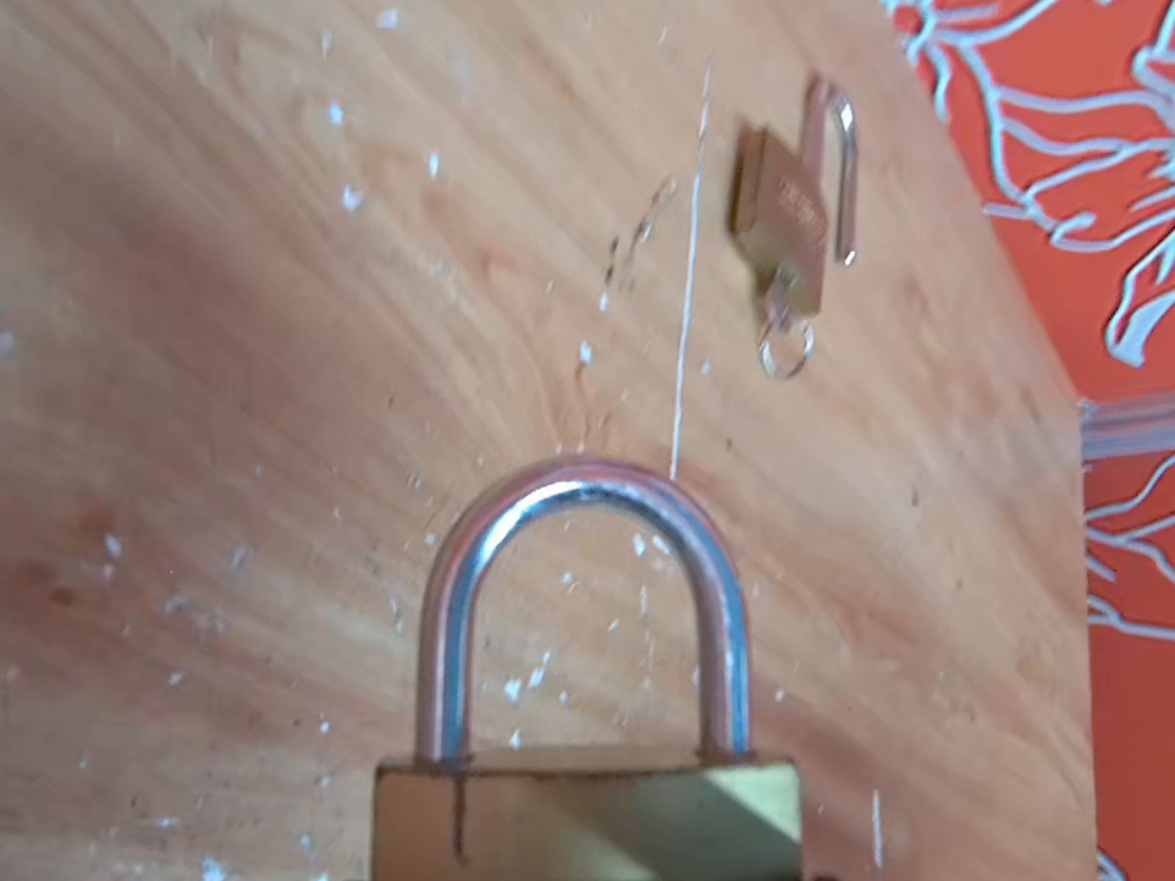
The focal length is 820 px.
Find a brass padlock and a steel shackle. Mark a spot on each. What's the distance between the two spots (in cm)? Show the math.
Brass padlock: pixel (588, 880), depth ≈ 8.0 cm
Steel shackle: pixel (523, 499), depth ≈ 10.0 cm
Gap across the image ≈ 3.5 cm
Depth gap = 10.0 - 8.0 = 2.0 cm
Total distance = √(gap across the image² + depth gap²) = √(3.5² + 2.0²) = 4.0 cm
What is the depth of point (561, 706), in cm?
21.3
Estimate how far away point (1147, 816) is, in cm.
65.1
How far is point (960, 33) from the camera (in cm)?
51.2
